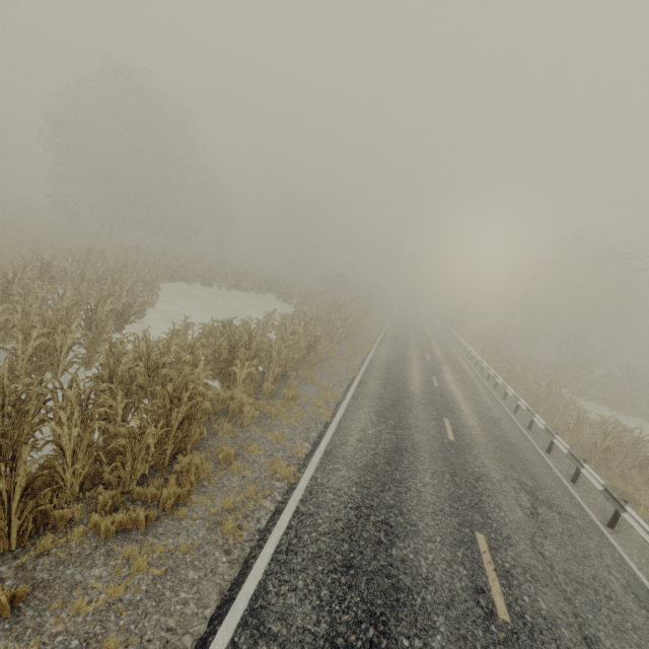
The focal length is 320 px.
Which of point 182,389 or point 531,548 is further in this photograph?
point 531,548

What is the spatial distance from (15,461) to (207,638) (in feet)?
10.6

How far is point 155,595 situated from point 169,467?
242 cm

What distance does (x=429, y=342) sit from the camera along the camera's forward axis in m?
29.5

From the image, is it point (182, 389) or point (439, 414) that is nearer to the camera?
point (182, 389)

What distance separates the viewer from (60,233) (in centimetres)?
3059

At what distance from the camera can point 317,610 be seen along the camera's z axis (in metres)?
4.29

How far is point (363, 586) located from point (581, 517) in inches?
282

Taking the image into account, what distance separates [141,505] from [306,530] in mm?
2760

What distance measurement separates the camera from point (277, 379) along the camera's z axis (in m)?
11.8

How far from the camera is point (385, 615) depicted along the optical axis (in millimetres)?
4453

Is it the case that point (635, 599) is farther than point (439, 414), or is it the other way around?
point (439, 414)

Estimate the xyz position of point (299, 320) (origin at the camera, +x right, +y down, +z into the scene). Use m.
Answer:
(-1.32, -0.19, 17.28)

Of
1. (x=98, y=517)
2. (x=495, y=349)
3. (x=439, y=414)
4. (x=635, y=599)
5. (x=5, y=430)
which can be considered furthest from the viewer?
(x=495, y=349)

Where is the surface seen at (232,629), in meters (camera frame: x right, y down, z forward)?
(-1.09, 3.63, 3.87)

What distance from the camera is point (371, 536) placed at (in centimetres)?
573

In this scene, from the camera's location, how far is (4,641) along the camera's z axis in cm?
334

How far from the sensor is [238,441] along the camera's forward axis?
25.3 ft

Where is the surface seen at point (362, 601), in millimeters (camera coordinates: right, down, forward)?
(534, 3893, 4555)

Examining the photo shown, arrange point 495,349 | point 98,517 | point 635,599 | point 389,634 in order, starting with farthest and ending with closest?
point 495,349, point 635,599, point 98,517, point 389,634

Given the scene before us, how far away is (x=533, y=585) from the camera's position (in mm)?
5656
